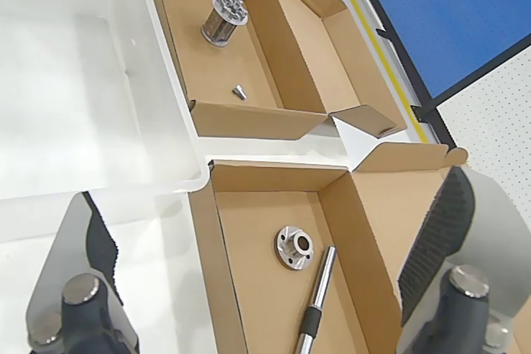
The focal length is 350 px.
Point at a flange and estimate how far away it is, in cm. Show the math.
Location: (294, 248)
Edges: (294, 227), (294, 270)
Span in the image = 270 - 227 = 43 px
Real span ≈ 5.0 cm
Distance = focal length · real span / span in the image = 350 · 5.0 / 43 = 40.7 cm
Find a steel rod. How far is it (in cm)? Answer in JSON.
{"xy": [314, 316], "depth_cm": 37.5}
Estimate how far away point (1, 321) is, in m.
0.244
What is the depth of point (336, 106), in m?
0.612
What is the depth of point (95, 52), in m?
0.405
